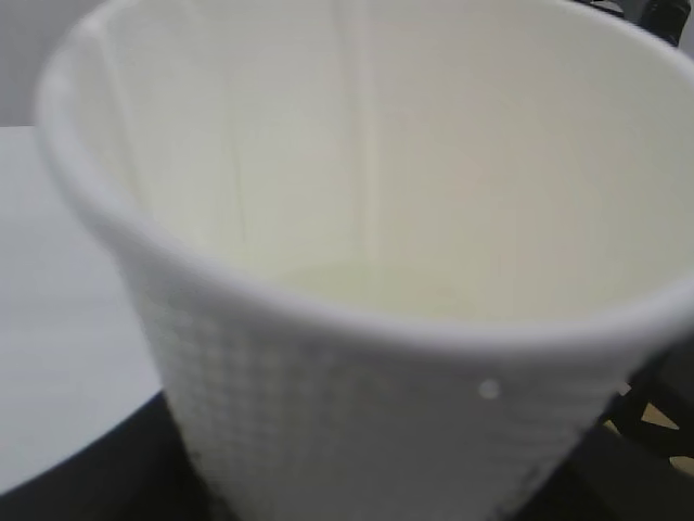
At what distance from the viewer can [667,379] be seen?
1.139 ft

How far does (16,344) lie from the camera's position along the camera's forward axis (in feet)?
1.178

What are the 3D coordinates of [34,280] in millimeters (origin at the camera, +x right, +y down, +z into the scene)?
(-238, 29, 409)

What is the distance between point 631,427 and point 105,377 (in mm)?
343

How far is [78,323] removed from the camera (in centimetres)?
37.7

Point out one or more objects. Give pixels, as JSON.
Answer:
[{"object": "cup", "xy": [369, 424]}]

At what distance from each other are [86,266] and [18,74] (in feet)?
0.922

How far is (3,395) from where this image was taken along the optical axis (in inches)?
12.90

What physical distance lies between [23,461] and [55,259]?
18.0 centimetres

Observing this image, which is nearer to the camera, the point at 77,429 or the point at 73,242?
the point at 77,429

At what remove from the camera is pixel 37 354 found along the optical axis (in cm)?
35.5

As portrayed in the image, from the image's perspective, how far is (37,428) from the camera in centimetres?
31.2

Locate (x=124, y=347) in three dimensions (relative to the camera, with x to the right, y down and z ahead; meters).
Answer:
(-0.151, 0.071, 0.363)

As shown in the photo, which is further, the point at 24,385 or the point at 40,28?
the point at 40,28

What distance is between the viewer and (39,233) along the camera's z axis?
0.455 metres

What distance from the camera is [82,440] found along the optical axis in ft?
1.008

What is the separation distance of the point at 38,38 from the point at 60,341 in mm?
352
